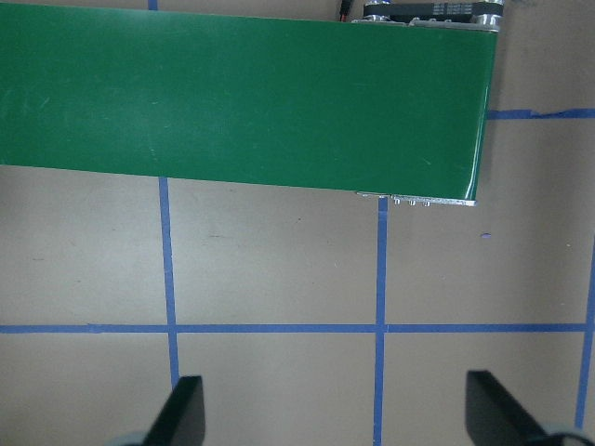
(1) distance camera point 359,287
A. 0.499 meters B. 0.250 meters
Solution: A
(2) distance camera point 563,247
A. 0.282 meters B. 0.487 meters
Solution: B
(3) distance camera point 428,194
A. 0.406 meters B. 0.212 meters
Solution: A
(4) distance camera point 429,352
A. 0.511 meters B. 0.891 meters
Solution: A
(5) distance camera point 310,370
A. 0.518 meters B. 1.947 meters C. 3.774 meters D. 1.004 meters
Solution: A
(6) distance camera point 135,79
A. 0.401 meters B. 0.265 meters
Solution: A
